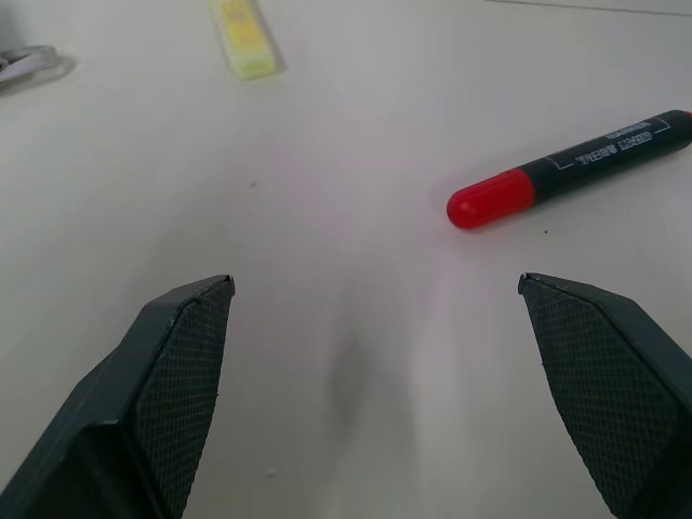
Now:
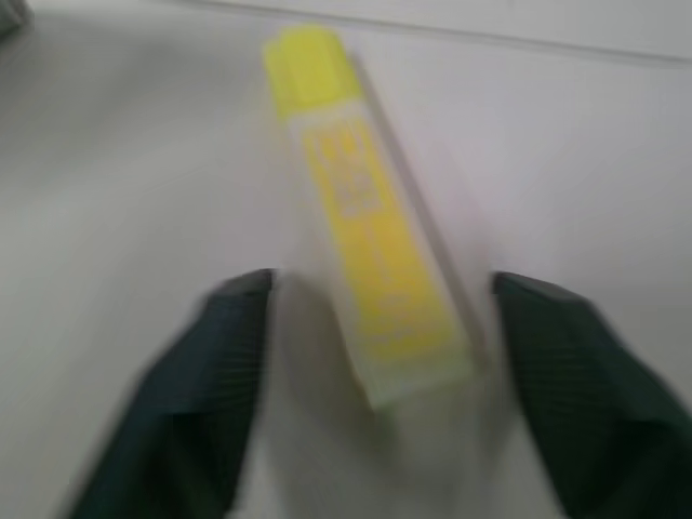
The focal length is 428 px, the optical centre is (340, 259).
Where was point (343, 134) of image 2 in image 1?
[233, 0]
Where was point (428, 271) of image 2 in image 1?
[257, 33]
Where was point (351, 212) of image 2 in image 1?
[231, 19]
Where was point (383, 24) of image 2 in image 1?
out of view
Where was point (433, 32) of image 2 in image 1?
out of view
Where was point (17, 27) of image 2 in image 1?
out of view
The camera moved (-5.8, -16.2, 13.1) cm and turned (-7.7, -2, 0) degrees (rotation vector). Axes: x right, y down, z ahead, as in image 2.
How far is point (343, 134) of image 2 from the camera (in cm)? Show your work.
Match in image 1: (233, 0)
Lens distortion: small
With the camera's turn undone = (233, 0) rotated by (7.7, 2, 0) degrees = (239, -83)
Shift in y = -83 − 134 = -217 px
Pixels from centre = -83 − 259 = -342 px
Depth = (focal length × move down − pixels from centre × move ahead) ÷ shift = (428 × (-16.2) − (-342) × 13.1) ÷ (-217) = (-6933.6 − (-4480.2)) ÷ (-217) = -2453.4 ÷ (-217) = 11.3 cm
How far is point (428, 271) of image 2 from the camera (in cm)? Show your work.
Match in image 1: (257, 33)
Lens distortion: small
With the camera's turn undone = (257, 33) rotated by (7.7, 2, 0) degrees = (266, -45)
Shift in y = -45 − 271 = -316 px
Pixels from centre = -45 − 259 = -304 px
Depth = (focal length × move down − pixels from centre × move ahead) ÷ shift = (428 × (-16.2) − (-304) × 13.1) ÷ (-316) = (-6933.6 − (-3982.4)) ÷ (-316) = -2951.2 ÷ (-316) = 9.3 cm
